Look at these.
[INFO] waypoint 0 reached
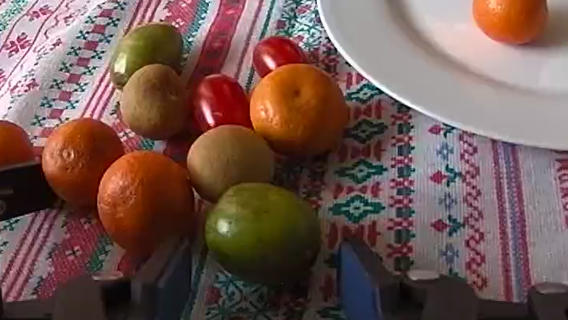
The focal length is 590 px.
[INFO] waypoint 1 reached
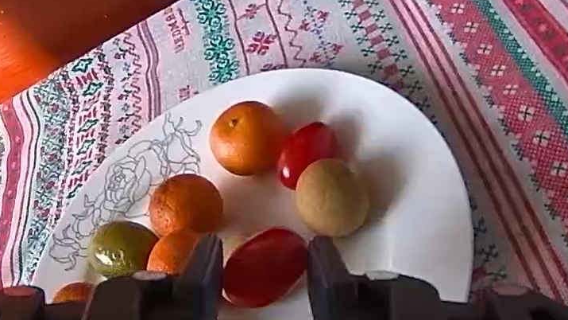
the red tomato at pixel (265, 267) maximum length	0.035m
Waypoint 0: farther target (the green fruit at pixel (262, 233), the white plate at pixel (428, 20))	the white plate
